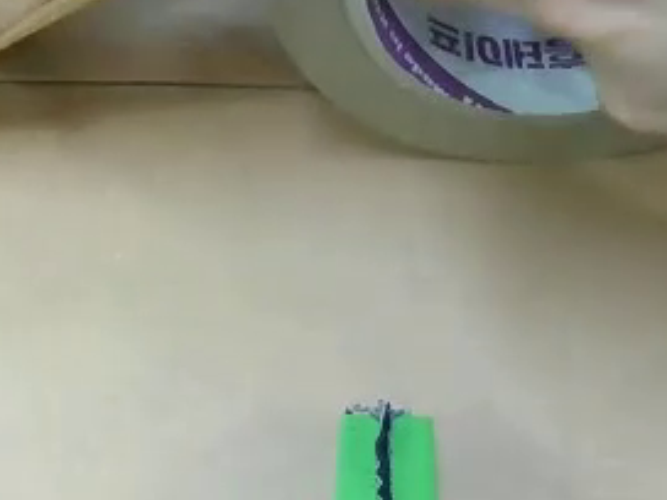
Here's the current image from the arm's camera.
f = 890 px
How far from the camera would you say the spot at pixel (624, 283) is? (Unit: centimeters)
18.1 cm
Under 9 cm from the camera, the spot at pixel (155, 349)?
no
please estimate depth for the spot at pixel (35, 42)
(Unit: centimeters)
23.2 cm
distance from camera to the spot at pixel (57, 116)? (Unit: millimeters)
218 mm
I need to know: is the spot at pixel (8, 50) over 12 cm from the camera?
yes
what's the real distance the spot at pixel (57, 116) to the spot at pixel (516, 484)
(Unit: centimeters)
14.2 cm
